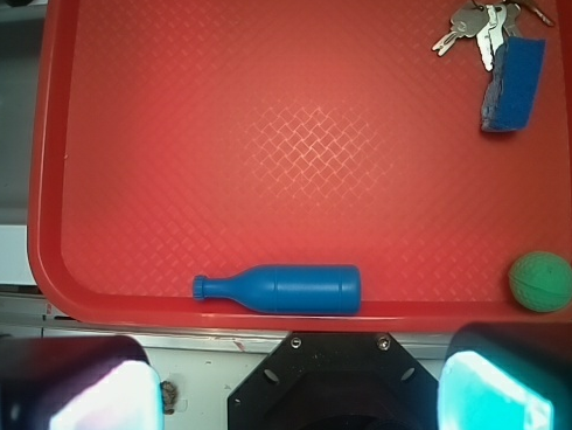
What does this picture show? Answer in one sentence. It shows a gripper's view of a red tray with a few small items on it: a blue bottle, a green ball, a blue sponge-like block and a bunch of keys.
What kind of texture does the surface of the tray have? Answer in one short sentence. It has a raised, woven-looking crisscross texture.
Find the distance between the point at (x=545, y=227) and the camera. Estimated at 28.1 cm.
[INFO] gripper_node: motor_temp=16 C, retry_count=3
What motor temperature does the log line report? 16 C
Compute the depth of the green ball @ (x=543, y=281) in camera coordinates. The green ball @ (x=543, y=281) sits about 25.9 cm away.
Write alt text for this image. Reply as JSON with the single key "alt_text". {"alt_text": "A red tray seen from above, holding a blue bottle, a green ball, a blue sponge and some keys."}
